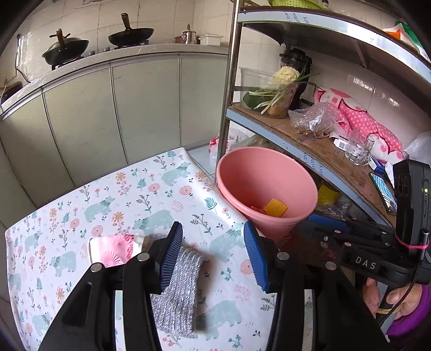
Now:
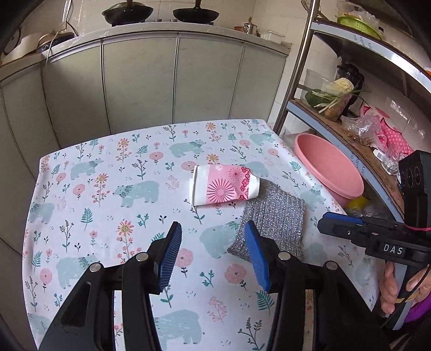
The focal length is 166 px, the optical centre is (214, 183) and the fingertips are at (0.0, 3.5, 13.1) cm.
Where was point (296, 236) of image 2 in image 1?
[188, 302]
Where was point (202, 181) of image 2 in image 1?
[95, 254]
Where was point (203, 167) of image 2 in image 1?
[94, 241]
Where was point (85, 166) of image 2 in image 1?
[32, 239]
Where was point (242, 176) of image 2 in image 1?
[126, 245]
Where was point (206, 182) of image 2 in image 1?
[98, 255]
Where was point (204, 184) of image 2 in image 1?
[98, 257]
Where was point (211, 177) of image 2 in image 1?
[101, 250]
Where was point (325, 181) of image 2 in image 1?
[251, 213]
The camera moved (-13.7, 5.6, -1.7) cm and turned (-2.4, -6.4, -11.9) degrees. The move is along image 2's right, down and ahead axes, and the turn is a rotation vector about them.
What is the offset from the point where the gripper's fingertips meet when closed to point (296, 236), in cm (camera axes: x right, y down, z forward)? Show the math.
Same point in image 1: (188, 302)
Lens distortion: too large to triangulate
Depth by eye ~ 17.9 cm
Right of the camera ~ 10.0 cm
Down from the camera ~ 6.5 cm
Offset = (right, down, depth) - fingertips = (10.0, 6.5, 17.9) - (0.0, 3.5, 13.1) = (10.0, 3.0, 4.8) cm
If I closed now, would that point be between the fingertips? no
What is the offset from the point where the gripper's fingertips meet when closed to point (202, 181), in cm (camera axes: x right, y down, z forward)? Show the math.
Same point in image 1: (95, 254)
Lens distortion: too large to triangulate
Depth by eye ~ 19.8 cm
Right of the camera = (x - centre x) * depth / focal length = (202 - 214) * 19.8 / 166 = -1.4 cm
Down from the camera = (y - centre y) * depth / focal length = (181 - 183) * 19.8 / 166 = -0.2 cm
Offset = (right, down, depth) - fingertips = (-1.4, -0.2, 19.8) - (0.0, 3.5, 13.1) = (-1.4, -3.7, 6.7) cm
If I closed now, would that point be between the fingertips? no
